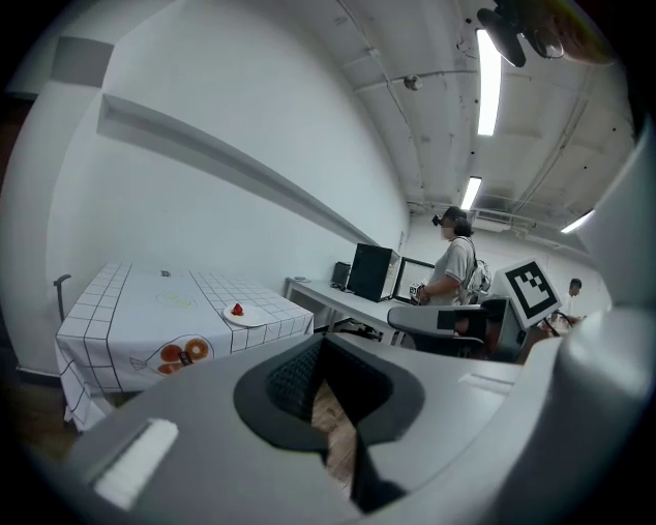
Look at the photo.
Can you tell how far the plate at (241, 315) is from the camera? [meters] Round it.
0.45
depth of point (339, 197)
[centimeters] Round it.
144
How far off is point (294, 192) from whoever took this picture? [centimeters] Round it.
114
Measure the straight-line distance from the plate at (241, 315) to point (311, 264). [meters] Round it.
1.10
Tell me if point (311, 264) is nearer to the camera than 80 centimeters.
No.
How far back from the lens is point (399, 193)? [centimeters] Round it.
300
